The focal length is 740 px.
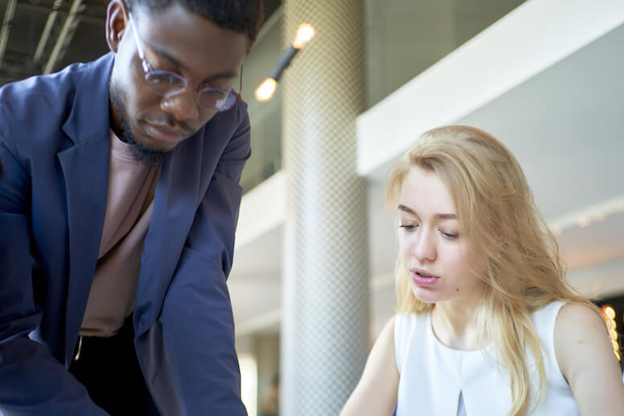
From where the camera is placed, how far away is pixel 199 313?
3.96 feet

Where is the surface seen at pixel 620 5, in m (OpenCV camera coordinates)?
(1.40, -0.92, 3.43)

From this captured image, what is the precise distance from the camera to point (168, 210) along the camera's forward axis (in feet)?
4.04

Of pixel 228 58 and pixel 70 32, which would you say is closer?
pixel 228 58

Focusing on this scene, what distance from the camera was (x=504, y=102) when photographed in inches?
168

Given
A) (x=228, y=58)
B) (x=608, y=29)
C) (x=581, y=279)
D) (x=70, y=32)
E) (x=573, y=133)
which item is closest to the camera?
(x=228, y=58)

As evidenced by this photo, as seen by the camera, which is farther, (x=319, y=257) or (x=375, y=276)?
(x=375, y=276)

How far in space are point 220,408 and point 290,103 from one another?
177 inches

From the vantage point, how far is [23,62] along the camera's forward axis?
7650mm

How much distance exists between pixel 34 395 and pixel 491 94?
362 cm

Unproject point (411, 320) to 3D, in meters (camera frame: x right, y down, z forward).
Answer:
(0.22, 0.25, 1.64)

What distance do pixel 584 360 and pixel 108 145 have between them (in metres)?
0.89

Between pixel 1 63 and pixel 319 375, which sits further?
pixel 1 63

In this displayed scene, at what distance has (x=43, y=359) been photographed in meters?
1.06

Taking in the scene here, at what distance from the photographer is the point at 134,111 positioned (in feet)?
3.62

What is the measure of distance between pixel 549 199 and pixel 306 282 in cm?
235

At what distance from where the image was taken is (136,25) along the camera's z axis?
106 centimetres

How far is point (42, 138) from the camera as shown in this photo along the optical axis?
3.63 ft

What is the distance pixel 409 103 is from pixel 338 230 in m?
0.98

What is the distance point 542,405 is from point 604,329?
0.59ft

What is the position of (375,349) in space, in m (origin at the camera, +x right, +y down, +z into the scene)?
(0.14, 0.31, 1.64)

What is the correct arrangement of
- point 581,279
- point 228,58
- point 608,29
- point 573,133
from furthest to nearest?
1. point 581,279
2. point 573,133
3. point 608,29
4. point 228,58

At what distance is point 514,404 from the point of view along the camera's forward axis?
1.36 meters
